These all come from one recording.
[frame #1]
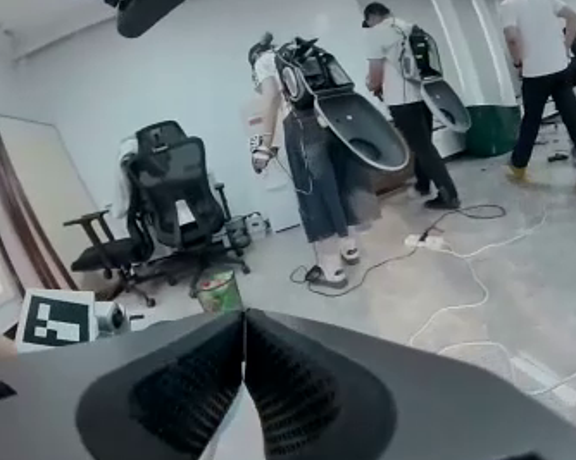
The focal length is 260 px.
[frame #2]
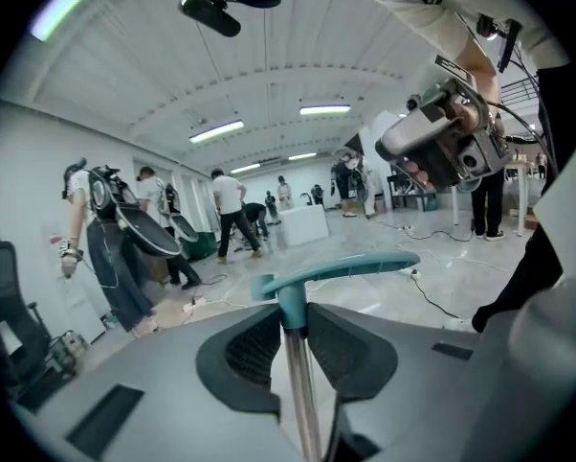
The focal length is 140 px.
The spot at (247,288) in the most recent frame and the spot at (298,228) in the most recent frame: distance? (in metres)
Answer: 1.41 m
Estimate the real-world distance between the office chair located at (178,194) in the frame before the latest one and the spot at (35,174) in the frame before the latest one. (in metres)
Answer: 1.42 m
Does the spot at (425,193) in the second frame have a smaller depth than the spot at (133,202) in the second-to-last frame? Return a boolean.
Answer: False
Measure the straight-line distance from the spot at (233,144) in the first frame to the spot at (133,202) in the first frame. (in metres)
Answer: 1.35 m
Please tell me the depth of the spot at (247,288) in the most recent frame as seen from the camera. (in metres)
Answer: 1.52 m
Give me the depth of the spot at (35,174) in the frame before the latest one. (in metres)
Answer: 1.58 m
